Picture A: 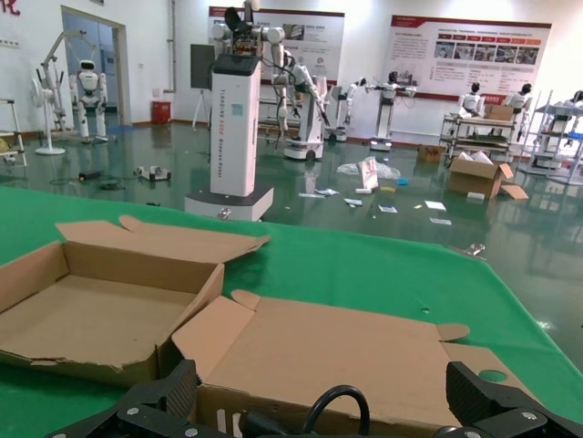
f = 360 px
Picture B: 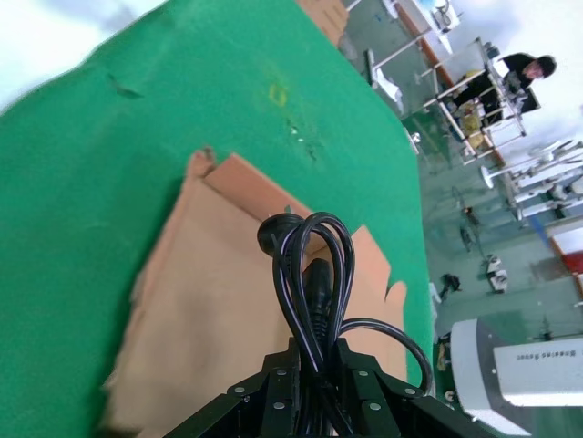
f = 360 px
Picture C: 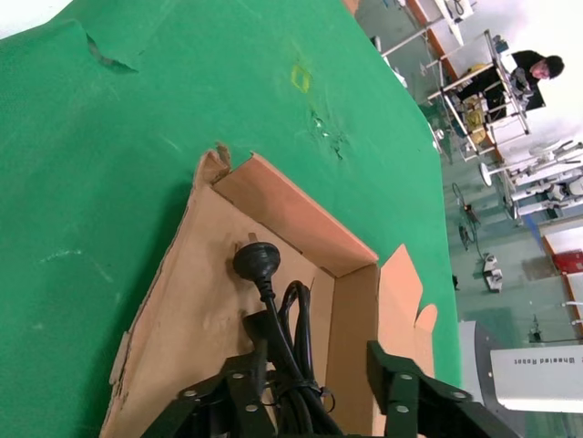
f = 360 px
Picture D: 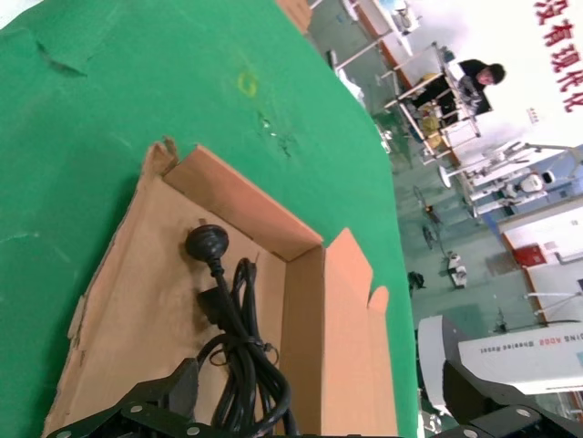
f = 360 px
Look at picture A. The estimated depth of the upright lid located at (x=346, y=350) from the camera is 0.38 meters.
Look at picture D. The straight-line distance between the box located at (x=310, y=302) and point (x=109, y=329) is 0.19 meters.
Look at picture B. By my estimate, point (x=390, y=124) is 0.85 meters from the camera.
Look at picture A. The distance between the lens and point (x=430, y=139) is 6.53 meters.
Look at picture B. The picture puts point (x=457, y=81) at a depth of 4.28 meters.
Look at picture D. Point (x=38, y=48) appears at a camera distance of 0.26 meters.
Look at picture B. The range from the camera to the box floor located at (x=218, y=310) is 0.34 meters.
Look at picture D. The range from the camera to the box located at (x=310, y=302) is 0.37 meters.
